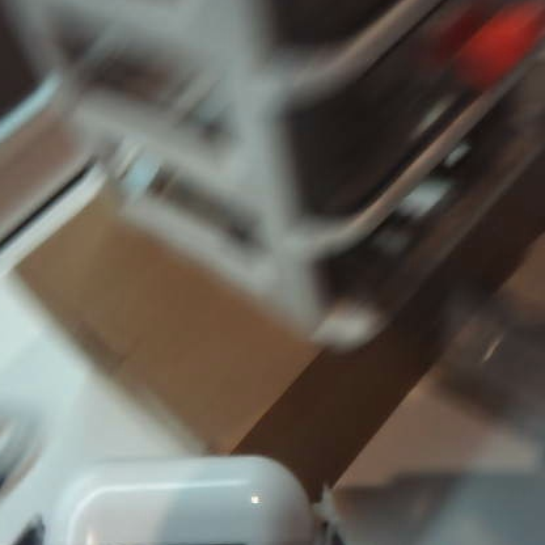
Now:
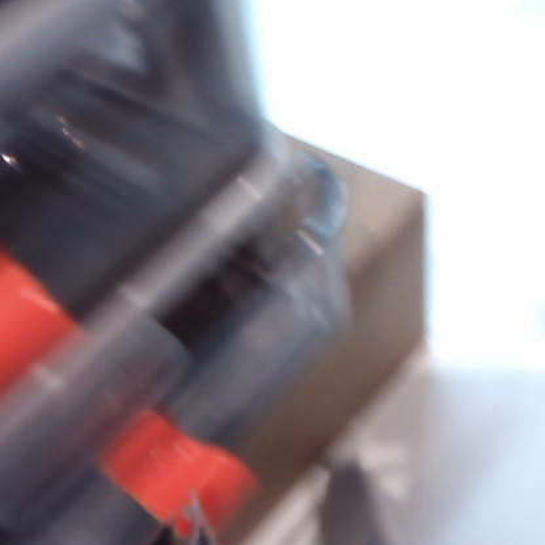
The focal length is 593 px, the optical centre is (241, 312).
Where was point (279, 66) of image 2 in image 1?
hidden
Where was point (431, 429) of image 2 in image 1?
out of view
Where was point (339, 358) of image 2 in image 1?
[521, 192]
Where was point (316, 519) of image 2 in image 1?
[497, 320]
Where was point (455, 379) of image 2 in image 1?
out of view
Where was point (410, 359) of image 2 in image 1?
out of view
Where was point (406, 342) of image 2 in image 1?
out of view
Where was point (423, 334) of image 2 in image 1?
out of view
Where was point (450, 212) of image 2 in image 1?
out of view
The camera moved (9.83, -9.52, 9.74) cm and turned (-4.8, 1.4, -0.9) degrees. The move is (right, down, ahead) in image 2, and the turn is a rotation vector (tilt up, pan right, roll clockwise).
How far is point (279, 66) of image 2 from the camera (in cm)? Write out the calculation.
Same point in image 1: hidden, so can't triangulate
Depth ≈ 37.7 cm
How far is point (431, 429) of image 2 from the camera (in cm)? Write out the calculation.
Same point in image 1: out of view, so can't triangulate
Depth ≈ 22.4 cm
